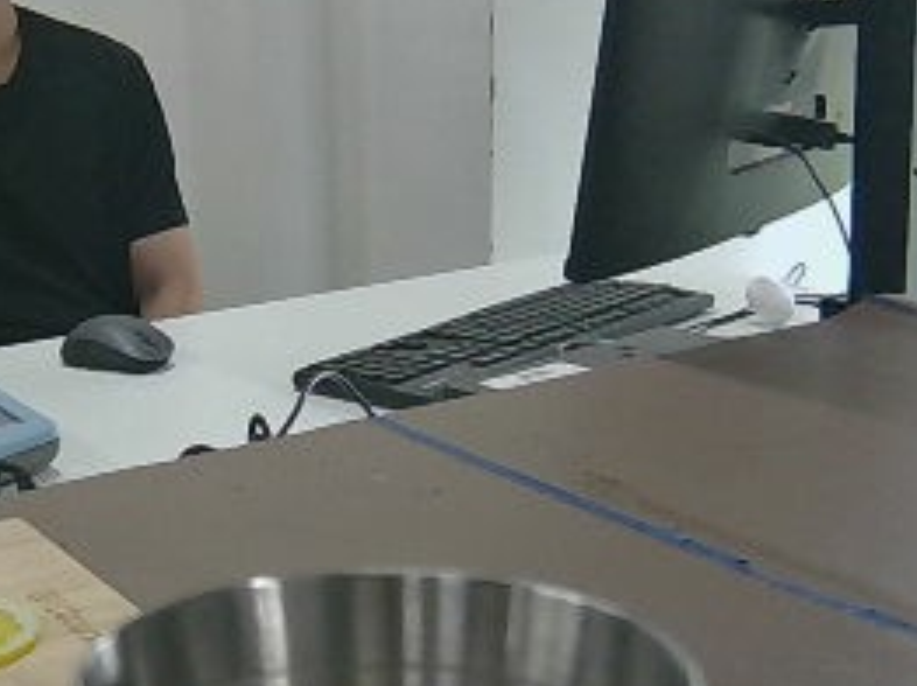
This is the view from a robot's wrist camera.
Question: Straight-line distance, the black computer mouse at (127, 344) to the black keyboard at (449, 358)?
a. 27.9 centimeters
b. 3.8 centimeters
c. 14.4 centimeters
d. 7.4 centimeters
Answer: a

